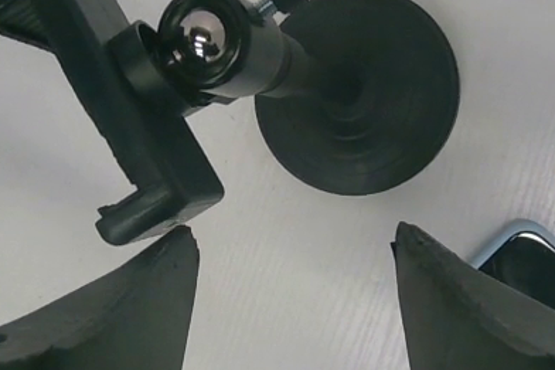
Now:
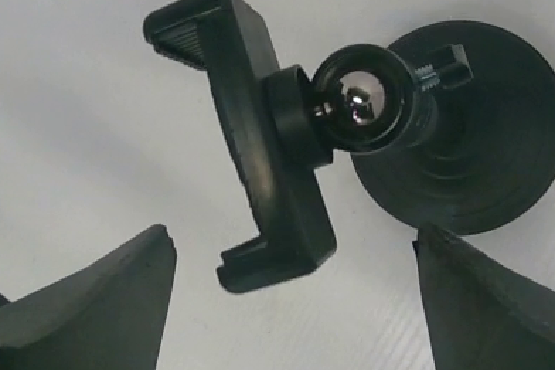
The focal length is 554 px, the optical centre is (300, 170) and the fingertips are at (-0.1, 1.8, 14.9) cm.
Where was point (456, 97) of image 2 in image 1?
[347, 59]
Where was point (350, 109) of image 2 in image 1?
[195, 49]
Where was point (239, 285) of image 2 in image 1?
[116, 233]
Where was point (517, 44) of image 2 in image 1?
[400, 3]
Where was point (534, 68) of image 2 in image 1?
[418, 24]
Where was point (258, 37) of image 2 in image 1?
[101, 6]
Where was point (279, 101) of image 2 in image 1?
[127, 57]
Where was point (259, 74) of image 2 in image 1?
[104, 38]
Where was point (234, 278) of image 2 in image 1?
[111, 227]
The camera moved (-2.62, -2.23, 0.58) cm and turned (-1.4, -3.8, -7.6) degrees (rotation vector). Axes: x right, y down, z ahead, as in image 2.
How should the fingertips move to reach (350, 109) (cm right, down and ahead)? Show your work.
In image 1: (195, 49)
Lens distortion: small
Without the rotation = (195, 49) rotated by (1.4, 3.8, 7.6) degrees = (250, 26)
Shift in x = 250 - 350 = -100 px
Pixels from centre = 250 - 300 = -50 px
Depth = (focal length * move right - pixels from centre * move ahead) / shift = (554 * (-2.62) - (-50) * 0.58) / (-100) = (-1451.48 - (-29)) / (-100) = -1422.48 / (-100) = 14.2 cm
Right of the camera = (x - centre x) * depth / focal length = (350 - 300) * 14.2 / 554 = 1.3 cm
Down from the camera = (y - centre y) * depth / focal length = (109 - 170) * 14.2 / 554 = -1.6 cm
Offset = (right, down, depth) - fingertips = (1.3, -1.6, 14.2) - (-0.1, 1.8, 14.9) = (1.4, -3.4, -0.7) cm
Between the fingers? no
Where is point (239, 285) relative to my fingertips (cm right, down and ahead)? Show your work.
In image 1: (116, 233)
Lens distortion: small
Without the rotation = (116, 233) rotated by (1.4, 3.8, 7.6) degrees = (151, 196)
Shift in y = 196 - 285 = -89 px
Pixels from centre = 196 - 170 = 26 px
Depth = (focal length * move down - pixels from centre * move ahead) / shift = (554 * (-2.23) - 26 * 0.58) / (-89) = (-1235.42 - 15.08) / (-89) = -1250.5 / (-89) = 14.1 cm
Right of the camera = (x - centre x) * depth / focal length = (239 - 300) * 14.1 / 554 = -1.6 cm
Down from the camera = (y - centre y) * depth / focal length = (285 - 170) * 14.1 / 554 = 2.9 cm
Offset = (right, down, depth) - fingertips = (-1.6, 2.9, 14.1) - (-0.1, 1.8, 14.9) = (-1.5, 1.1, -0.8) cm
Between the fingers? yes
